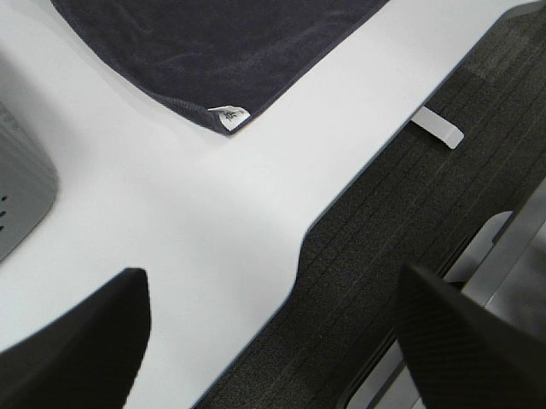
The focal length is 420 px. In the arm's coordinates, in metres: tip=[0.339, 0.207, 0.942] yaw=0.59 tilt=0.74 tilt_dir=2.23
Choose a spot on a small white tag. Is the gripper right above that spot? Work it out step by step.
Small white tag: at (232, 115)
Where the gripper would land: (284, 344)
Gap right in the image ≈ -0.044 m
Gap up in the image ≈ 0.186 m
Image right, in the arm's axes = (cos(yaw), sin(yaw)) = (cos(0.59), sin(0.59)) = (0.831, 0.556)
Image up, in the arm's axes = (-sin(yaw), cos(yaw)) = (-0.556, 0.831)
Move = gap right × image right + gap up × image up = -0.044 × (0.831, 0.556) + 0.186 × (-0.556, 0.831) = (-0.140, 0.130) m
New position = tip + move = (0.339, 0.207) + (-0.140, 0.130) = (0.199, 0.337) m
Length of the move = √((-0.140)² + 0.130²) = 0.191 m
Lined up (within 0.02 m)? 0.191 ≥ 0.02, so no
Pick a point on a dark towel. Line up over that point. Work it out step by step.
Dark towel: at (200, 55)
Where the gripper would land: (284, 344)
Gap right in the image ≈ -0.080 m
Gap up in the image ≈ 0.257 m
Image right, in the arm's axes = (cos(yaw), sin(yaw)) = (cos(0.59), sin(0.59)) = (0.831, 0.556)
Image up, in the arm's axes = (-sin(yaw), cos(yaw)) = (-0.556, 0.831)
Move = gap right × image right + gap up × image up = -0.080 × (0.831, 0.556) + 0.257 × (-0.556, 0.831) = (-0.209, 0.169) m
New position = tip + move = (0.339, 0.207) + (-0.209, 0.169) = (0.130, 0.376) m
Length of the move = √((-0.209)² + 0.169²) = 0.269 m
Lined up already (within 0.02 m)? 0.269 ≥ 0.02, so no
